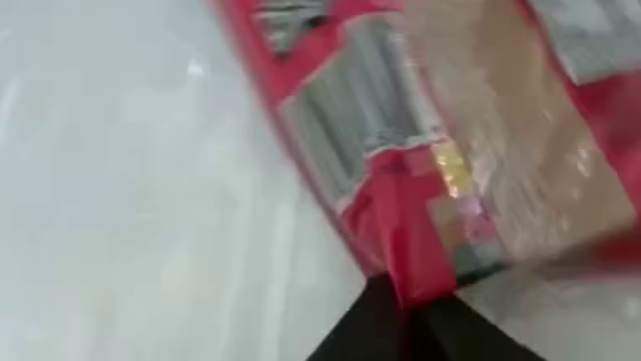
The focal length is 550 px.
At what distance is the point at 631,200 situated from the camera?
0.10 m

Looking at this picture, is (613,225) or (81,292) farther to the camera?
(81,292)

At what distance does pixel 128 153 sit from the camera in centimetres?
13.3

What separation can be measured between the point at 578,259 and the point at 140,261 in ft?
0.31

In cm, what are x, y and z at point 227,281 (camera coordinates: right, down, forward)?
(-2.0, 2.2, 11.8)

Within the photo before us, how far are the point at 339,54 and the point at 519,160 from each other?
0.04 metres

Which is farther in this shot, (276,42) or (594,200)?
(276,42)

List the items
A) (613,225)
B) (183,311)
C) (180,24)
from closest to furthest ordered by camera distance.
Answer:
(613,225), (183,311), (180,24)

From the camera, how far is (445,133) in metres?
0.10

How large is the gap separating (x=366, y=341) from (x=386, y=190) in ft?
0.11

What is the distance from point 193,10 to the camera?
0.478 feet

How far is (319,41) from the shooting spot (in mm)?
117

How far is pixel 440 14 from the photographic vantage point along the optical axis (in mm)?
113

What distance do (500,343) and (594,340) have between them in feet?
0.15

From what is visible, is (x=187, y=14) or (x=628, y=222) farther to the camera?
(x=187, y=14)

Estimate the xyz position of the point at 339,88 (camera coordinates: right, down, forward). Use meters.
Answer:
(0.004, -0.019, 0.112)

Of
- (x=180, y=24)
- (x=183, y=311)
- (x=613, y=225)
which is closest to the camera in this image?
(x=613, y=225)

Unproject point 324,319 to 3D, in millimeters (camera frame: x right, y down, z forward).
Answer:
(1, 29, 113)

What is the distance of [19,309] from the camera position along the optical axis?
122 millimetres

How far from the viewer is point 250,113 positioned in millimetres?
133

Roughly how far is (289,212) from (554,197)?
5.6 centimetres

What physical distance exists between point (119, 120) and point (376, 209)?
0.07 metres

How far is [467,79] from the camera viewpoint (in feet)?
0.36
